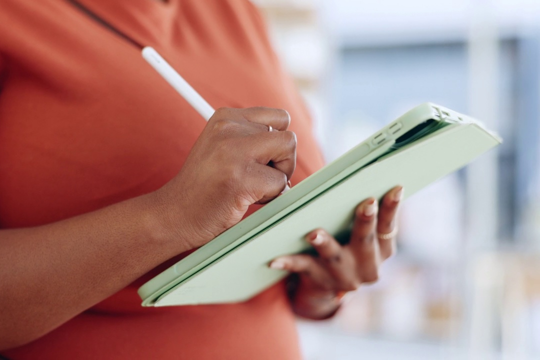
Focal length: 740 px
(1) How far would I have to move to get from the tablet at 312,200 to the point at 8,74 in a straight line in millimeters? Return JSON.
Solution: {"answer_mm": 242}
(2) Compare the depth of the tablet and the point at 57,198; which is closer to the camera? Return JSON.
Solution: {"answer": "tablet"}
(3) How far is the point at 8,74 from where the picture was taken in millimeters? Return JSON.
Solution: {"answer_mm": 528}
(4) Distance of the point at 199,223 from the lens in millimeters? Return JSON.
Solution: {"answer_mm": 437}
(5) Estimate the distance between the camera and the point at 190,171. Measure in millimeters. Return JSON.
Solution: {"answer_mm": 432}
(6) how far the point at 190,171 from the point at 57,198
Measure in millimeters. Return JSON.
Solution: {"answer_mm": 125}
